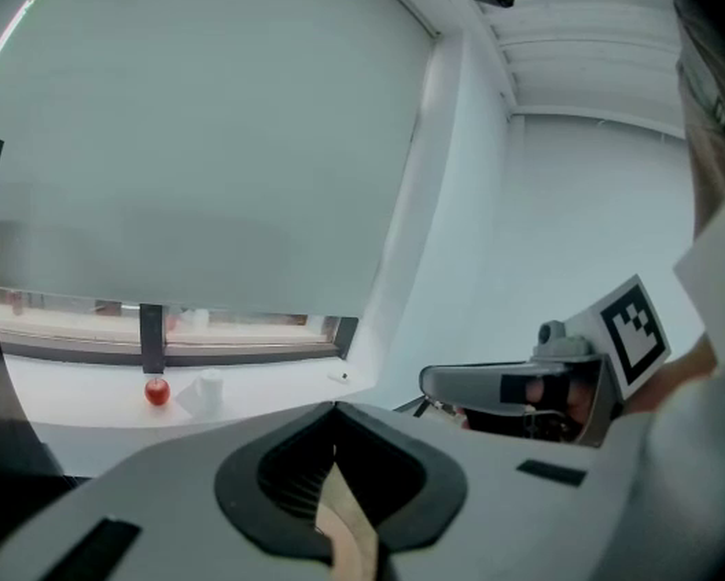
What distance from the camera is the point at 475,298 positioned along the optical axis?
1.663 m

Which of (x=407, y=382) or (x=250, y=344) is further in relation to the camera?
(x=407, y=382)

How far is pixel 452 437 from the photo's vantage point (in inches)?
2.56

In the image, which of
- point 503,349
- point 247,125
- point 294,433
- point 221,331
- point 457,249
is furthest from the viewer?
point 503,349

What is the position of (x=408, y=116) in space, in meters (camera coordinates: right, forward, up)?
(0.256, 0.899, 0.893)

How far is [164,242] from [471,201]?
1440 millimetres

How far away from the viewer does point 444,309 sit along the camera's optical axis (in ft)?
4.086

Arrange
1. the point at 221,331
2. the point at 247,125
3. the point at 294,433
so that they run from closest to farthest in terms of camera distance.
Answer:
1. the point at 294,433
2. the point at 247,125
3. the point at 221,331

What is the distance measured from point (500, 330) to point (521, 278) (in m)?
0.444

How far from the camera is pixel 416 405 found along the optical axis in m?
1.550

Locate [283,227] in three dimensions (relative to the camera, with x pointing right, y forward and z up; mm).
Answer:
(-266, 667, 221)

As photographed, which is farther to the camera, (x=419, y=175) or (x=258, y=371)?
(x=419, y=175)

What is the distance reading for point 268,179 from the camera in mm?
585

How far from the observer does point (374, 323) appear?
1.049 meters

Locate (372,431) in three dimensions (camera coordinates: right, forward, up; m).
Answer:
(0.005, 0.075, -0.058)

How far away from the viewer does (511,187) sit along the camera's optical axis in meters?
1.524

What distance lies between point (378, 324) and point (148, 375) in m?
0.999

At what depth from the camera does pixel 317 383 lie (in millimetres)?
849

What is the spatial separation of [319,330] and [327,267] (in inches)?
22.56

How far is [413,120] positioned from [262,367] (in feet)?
4.732

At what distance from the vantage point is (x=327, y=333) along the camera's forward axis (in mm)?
1250

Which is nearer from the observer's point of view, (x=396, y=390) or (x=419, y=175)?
(x=419, y=175)

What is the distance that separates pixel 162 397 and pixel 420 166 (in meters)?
1.389
